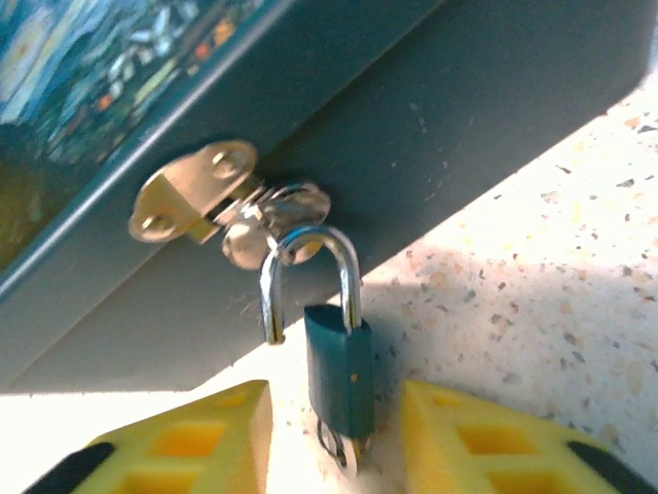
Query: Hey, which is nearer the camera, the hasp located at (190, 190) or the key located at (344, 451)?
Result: The hasp
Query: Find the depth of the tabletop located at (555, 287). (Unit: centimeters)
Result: 8.9 cm
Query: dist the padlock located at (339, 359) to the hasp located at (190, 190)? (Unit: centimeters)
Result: 4.4 cm
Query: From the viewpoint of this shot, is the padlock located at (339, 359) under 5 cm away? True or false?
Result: False
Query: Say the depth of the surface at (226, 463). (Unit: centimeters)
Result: 6.1 cm
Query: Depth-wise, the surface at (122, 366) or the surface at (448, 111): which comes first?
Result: The surface at (448, 111)
